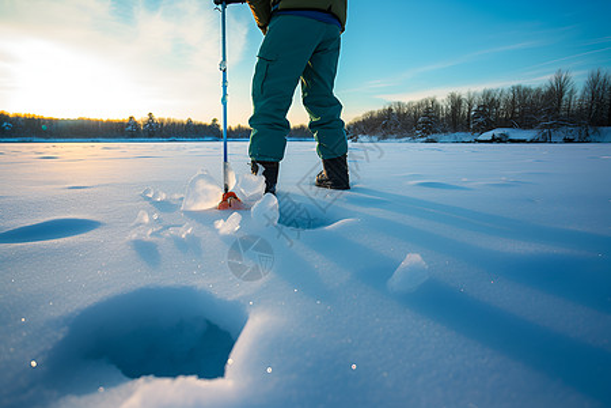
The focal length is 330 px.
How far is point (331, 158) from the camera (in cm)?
249.3
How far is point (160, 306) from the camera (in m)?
0.817
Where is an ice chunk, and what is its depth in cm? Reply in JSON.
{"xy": [409, 275], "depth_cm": 89.0}
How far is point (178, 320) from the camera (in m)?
0.798
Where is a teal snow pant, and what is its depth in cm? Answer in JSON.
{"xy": [281, 80], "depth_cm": 205.1}
